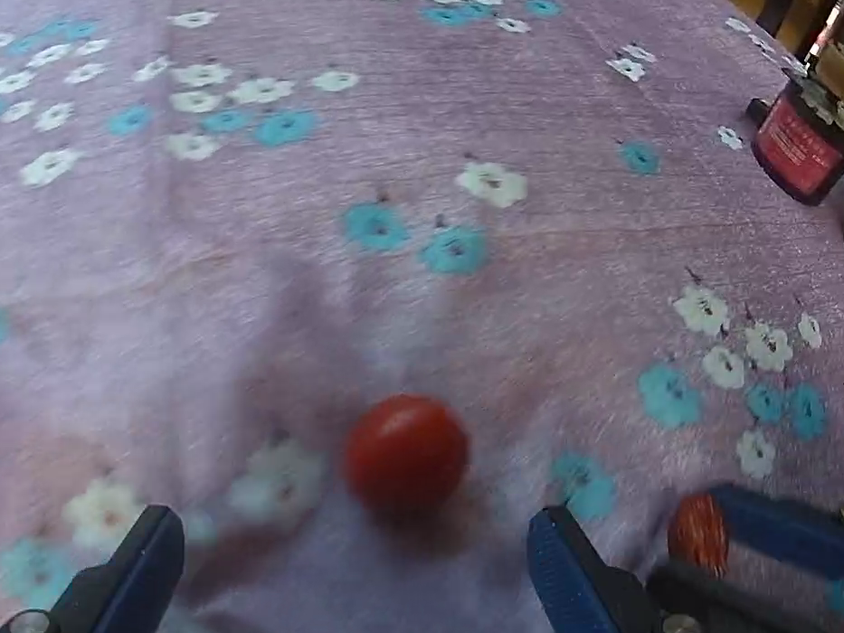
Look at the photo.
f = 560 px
Exchanging the round red tomato at pixel (406, 456) with the dark red jar at pixel (805, 148), does the round red tomato at pixel (406, 456) travel toward the image's right or left side? Answer: right
Listing them left to right as the camera sees them, which should I name first, the date at pixel (696, 537) or the round red tomato at pixel (406, 456)? Answer: the round red tomato
Moving straight from the camera at a steady speed, which of the dark red jar at pixel (805, 148) or the date at pixel (696, 537) would be reached sooner? Answer: the date
If a radar at the camera scanned the scene, which of the dark red jar at pixel (805, 148) or the date at pixel (696, 537) would give the longer echo delay? Answer: the dark red jar
